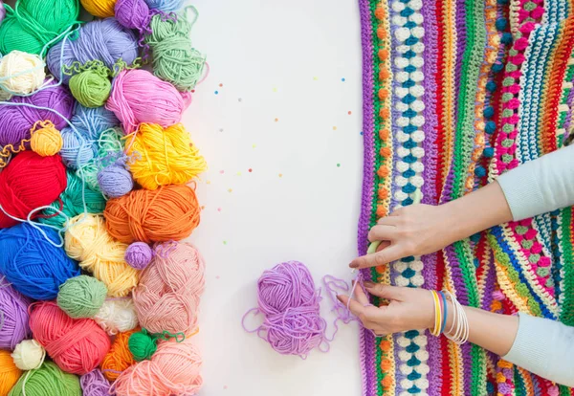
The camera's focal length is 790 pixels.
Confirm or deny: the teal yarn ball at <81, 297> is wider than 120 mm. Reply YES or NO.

NO.

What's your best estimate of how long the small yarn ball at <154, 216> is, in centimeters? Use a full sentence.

The actual length of the small yarn ball at <154, 216> is close to 13.1 cm.

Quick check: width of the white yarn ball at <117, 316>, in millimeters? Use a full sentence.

A gripper closing on the white yarn ball at <117, 316> needs an opening of about 60 mm.

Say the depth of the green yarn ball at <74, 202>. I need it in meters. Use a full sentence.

The z-distance from the camera to the green yarn ball at <74, 202> is 1.124 m.

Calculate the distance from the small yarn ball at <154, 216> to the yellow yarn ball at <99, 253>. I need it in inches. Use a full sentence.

The actual distance between the small yarn ball at <154, 216> and the yellow yarn ball at <99, 253> is close to 3.8 in.

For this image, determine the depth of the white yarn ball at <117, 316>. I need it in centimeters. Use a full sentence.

Looking through the camera, the white yarn ball at <117, 316> is about 113.4 cm away.

